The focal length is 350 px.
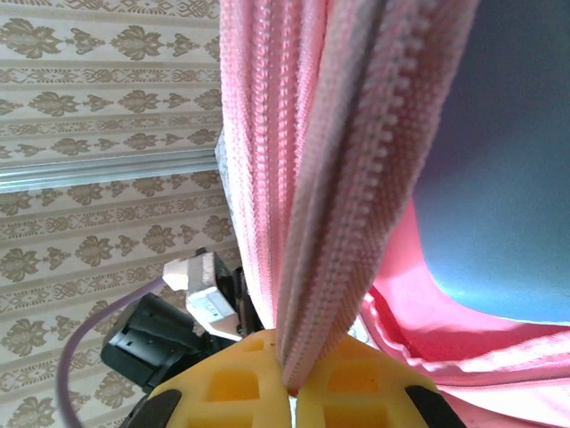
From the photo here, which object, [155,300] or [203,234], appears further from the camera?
[203,234]

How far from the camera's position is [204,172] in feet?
2.914

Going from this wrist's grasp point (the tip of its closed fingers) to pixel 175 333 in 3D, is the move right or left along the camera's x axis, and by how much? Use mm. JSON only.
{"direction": "left", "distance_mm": 103}

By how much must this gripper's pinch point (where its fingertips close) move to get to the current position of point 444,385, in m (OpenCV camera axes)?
(0.085, 0.058, 0.095)

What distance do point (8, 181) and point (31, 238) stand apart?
0.414 feet

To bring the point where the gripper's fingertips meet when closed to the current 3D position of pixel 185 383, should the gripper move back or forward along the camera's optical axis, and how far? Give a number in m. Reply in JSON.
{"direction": "back", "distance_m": 0.029}

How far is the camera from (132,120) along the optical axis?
683mm

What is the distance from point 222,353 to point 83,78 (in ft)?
2.004

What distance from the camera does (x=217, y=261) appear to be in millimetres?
292

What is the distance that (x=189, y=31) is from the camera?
1.692 ft

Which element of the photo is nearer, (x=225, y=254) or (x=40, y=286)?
(x=40, y=286)

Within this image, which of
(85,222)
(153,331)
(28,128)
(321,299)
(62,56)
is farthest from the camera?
(85,222)

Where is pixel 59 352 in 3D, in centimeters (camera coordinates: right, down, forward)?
(-43.8, 26.6, 65.9)

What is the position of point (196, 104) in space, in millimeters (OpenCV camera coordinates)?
(-181, -216, 689)

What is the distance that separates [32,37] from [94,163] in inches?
13.73

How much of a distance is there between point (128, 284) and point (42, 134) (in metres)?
0.338

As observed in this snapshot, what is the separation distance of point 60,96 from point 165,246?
0.364 meters

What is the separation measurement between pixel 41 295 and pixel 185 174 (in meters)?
0.396

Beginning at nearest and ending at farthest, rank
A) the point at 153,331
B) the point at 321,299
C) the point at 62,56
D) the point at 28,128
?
1. the point at 321,299
2. the point at 153,331
3. the point at 62,56
4. the point at 28,128

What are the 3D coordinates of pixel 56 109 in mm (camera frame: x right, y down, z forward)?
(-398, -180, 591)

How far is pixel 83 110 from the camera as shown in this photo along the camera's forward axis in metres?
0.613

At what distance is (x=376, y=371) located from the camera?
6.8cm

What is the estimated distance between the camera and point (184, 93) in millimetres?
647

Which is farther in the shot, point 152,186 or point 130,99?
point 152,186

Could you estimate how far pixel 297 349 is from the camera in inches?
2.61

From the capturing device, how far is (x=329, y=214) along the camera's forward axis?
0.055 meters

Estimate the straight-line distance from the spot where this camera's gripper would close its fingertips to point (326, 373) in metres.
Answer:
0.026
